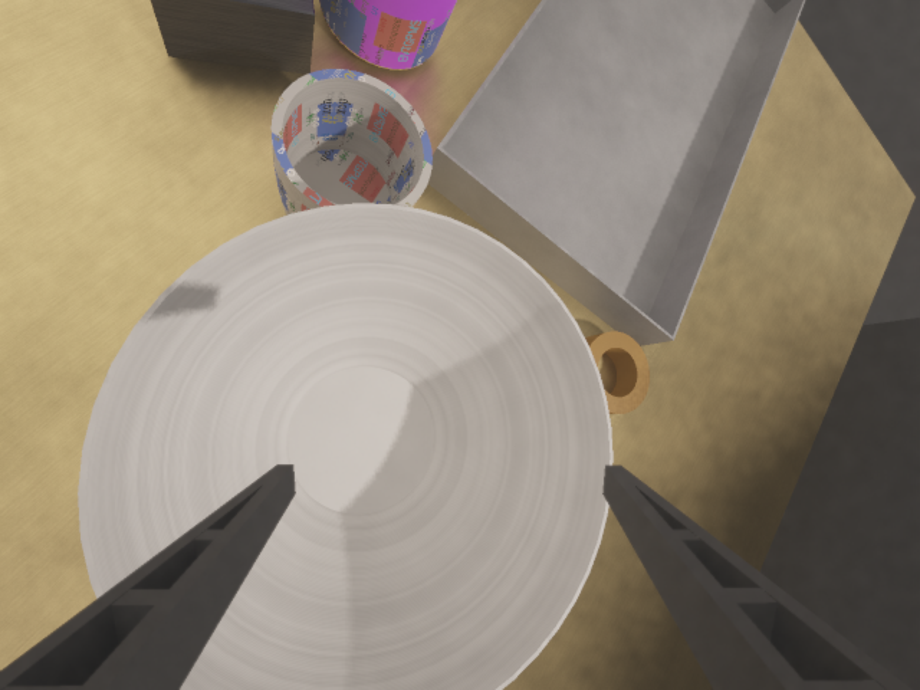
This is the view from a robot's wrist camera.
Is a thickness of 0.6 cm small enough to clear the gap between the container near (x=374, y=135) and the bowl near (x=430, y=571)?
yes
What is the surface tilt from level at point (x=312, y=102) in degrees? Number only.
88
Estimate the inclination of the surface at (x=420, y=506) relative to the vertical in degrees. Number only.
44
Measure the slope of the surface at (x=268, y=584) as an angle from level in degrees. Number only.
53
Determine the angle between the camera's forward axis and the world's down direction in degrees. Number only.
23
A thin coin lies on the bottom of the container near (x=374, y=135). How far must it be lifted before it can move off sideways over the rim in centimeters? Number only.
5.2
